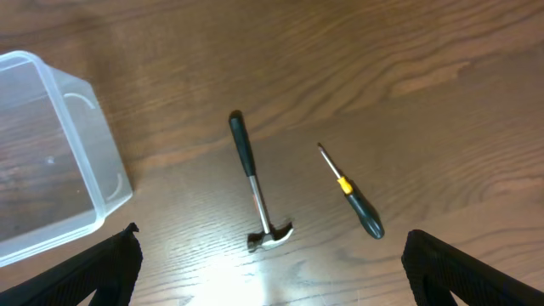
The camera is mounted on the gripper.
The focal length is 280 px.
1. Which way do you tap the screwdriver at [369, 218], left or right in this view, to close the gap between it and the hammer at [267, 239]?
Left.
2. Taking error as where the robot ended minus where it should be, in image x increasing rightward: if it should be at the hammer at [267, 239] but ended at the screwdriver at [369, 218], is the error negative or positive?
Positive.
